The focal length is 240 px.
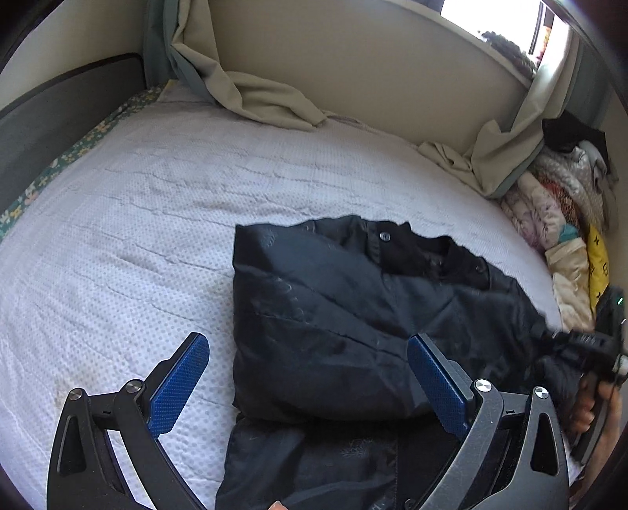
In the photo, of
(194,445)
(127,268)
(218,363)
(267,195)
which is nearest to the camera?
(194,445)

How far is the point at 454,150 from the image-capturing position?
0.720 m

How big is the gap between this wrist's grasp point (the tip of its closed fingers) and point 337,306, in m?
0.057

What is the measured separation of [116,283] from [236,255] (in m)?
0.155

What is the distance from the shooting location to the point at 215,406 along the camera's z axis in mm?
168

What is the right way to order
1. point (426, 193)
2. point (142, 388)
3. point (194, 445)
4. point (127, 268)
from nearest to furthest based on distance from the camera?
point (142, 388) < point (194, 445) < point (127, 268) < point (426, 193)

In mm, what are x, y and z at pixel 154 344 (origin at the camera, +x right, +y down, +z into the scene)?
(-144, 74, 185)

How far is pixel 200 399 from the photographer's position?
0.168 metres

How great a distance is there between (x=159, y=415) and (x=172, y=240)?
255 mm

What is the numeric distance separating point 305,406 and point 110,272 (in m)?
0.258

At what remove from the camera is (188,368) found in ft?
0.282

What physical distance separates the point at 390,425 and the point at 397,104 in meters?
0.854

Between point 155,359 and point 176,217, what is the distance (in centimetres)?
19.7

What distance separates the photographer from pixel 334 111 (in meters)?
0.682

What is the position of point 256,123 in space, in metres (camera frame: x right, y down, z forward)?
(-0.127, -0.357, 0.521)

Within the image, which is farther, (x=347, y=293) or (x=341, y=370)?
(x=347, y=293)

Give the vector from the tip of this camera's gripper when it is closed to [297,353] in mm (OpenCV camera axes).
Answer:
(-6, 23, 24)

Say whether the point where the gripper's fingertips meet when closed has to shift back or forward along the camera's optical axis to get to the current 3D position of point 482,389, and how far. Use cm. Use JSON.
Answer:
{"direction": "back", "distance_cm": 7.1}

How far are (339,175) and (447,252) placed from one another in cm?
24.5

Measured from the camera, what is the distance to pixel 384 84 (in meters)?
0.586

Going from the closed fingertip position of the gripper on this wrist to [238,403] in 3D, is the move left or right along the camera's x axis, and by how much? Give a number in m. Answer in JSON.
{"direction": "left", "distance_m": 0.051}

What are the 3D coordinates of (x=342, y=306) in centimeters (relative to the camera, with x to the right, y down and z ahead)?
(2.8, 3.2, 18.6)

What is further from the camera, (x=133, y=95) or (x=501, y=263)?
(x=133, y=95)

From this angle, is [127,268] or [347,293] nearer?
[347,293]

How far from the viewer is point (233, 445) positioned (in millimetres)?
134

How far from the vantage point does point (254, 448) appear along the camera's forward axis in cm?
13.2

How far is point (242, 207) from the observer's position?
13.07 inches
